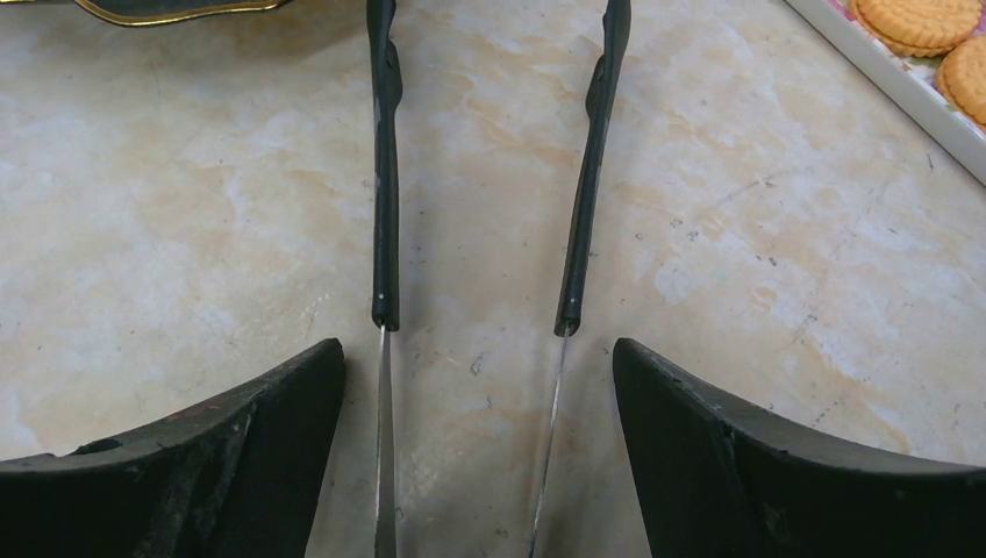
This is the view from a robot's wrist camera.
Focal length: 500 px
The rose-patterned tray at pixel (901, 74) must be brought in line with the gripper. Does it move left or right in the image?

left

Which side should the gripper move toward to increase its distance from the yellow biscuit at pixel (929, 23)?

left

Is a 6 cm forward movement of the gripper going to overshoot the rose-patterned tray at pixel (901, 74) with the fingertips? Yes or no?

no

